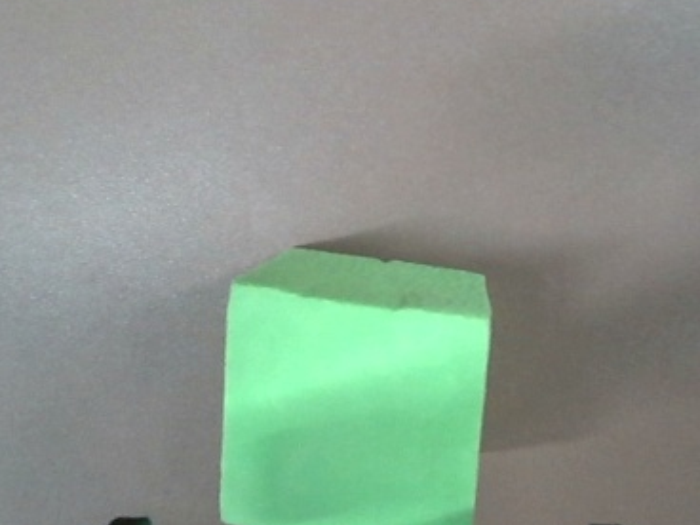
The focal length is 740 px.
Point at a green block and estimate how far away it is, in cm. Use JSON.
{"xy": [354, 425], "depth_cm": 17.0}
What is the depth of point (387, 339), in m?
0.166
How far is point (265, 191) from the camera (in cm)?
22.1
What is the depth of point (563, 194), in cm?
21.5
